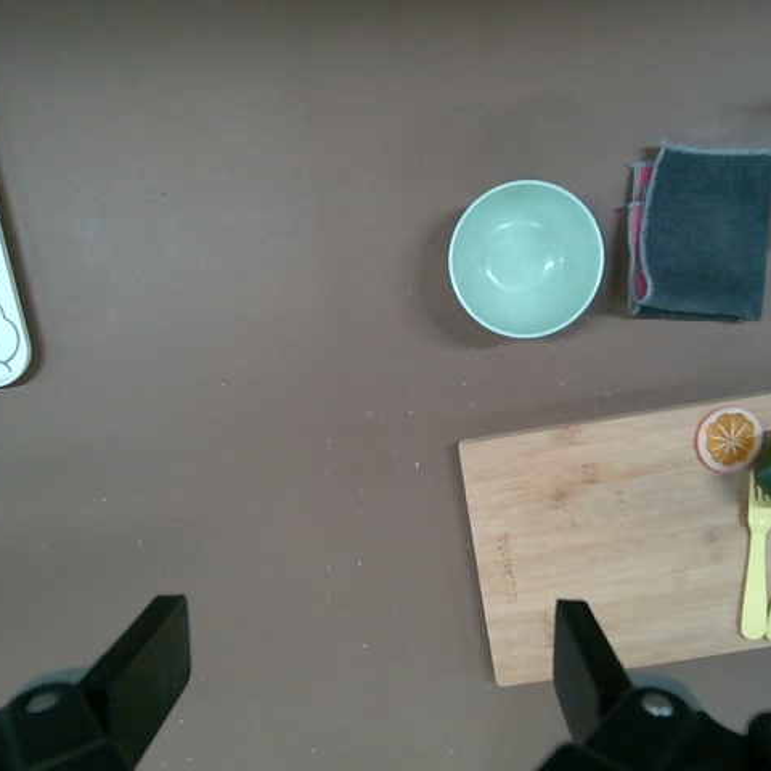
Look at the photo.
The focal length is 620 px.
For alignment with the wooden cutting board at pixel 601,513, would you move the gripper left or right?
right

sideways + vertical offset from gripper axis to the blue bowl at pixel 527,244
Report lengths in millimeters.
right: 105 mm and up: 137 mm

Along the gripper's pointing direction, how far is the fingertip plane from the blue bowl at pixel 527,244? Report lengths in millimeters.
369 mm

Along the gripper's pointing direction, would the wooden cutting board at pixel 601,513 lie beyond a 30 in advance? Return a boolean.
false

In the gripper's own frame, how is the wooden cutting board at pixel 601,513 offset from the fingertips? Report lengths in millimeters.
right: 176 mm, down: 95 mm and forward: 375 mm

